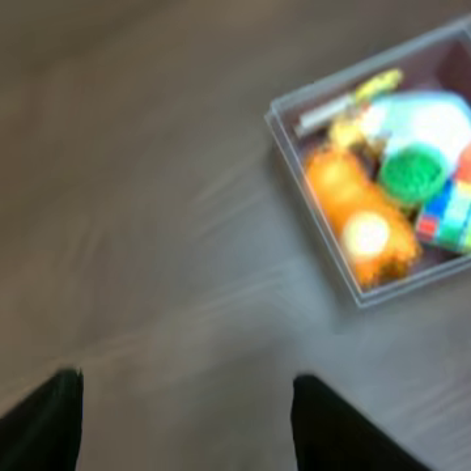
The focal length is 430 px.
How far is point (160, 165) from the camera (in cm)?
51.2
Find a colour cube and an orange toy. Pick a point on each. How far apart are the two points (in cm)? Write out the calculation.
Colour cube: pixel (457, 215), depth ≈ 37.4 cm
Orange toy: pixel (373, 230), depth ≈ 37.6 cm
Gap in the image plane ≈ 7.5 cm
Depth gap = 37.6 − 37.4 = 0.2 cm
Total distance = √(gap in the image plane² + depth gap²) = √(7.5² + 0.2²) = 7.5 cm
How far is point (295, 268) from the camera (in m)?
0.45
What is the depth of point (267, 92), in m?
0.50
